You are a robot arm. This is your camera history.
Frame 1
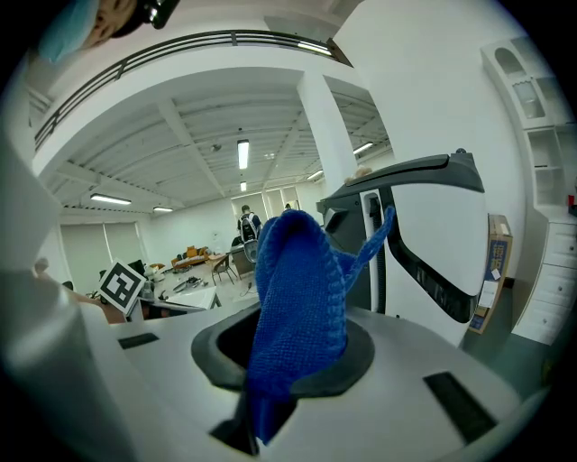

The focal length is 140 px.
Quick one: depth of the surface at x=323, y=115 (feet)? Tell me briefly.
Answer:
About 3 feet from the camera.
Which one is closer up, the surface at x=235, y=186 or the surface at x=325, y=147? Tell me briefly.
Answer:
The surface at x=325, y=147 sits closer.
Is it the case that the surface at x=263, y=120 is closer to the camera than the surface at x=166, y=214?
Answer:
Yes.
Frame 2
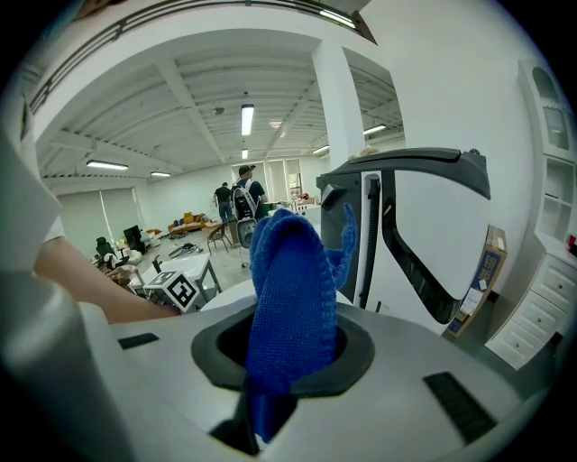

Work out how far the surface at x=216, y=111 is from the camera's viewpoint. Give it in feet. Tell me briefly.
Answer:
The depth is 5 feet.
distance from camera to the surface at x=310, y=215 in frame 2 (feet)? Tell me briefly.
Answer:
Looks like 12 feet.
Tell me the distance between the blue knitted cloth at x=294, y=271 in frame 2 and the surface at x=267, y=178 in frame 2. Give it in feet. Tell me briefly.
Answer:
Just about 16 feet.
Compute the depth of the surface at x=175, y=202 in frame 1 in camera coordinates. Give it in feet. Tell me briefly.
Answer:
Around 13 feet.
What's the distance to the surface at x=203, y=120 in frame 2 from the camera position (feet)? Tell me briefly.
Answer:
Its depth is about 6 feet.
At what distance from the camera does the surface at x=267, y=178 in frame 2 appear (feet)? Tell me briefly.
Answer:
15 feet.
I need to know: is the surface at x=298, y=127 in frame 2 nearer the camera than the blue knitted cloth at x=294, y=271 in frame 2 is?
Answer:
No.
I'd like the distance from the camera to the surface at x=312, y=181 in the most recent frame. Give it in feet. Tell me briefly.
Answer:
That's 16 feet.
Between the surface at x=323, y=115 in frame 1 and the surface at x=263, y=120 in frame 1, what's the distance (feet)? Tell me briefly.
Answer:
Straight line: 5 feet.
